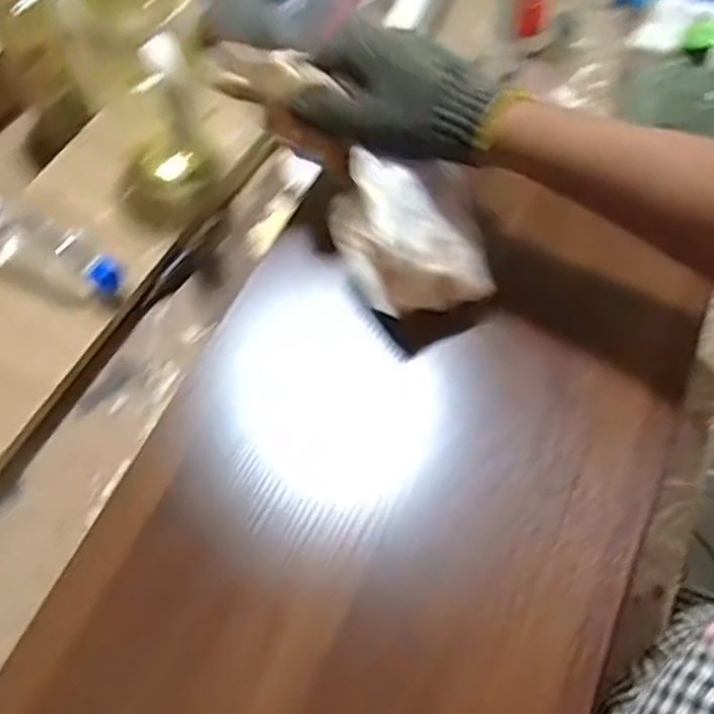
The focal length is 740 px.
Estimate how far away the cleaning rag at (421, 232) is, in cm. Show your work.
Edges: (398, 161), (398, 318)
True size ≈ 10.9 cm
Size in pixels = 318 − 161 = 157 px
Depth = focal length × true size / size in pixels = 740 × 10.9 / 157 = 51.4 cm
